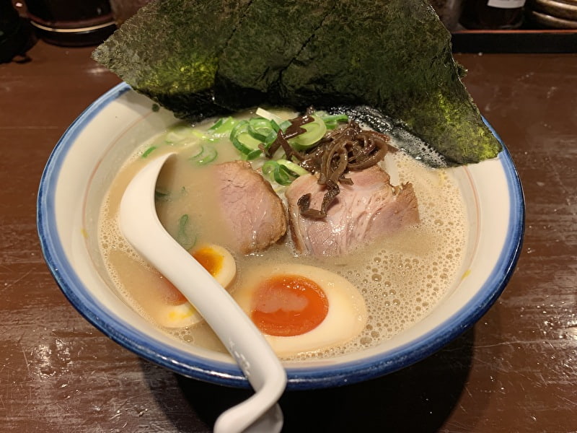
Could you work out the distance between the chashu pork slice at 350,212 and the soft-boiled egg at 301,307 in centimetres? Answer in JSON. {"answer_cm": 5.6}
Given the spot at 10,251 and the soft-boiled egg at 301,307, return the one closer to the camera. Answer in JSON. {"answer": "soft-boiled egg at 301,307"}
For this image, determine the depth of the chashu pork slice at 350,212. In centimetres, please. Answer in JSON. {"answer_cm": 28.6}
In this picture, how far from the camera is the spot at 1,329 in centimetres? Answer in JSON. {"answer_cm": 29.1}
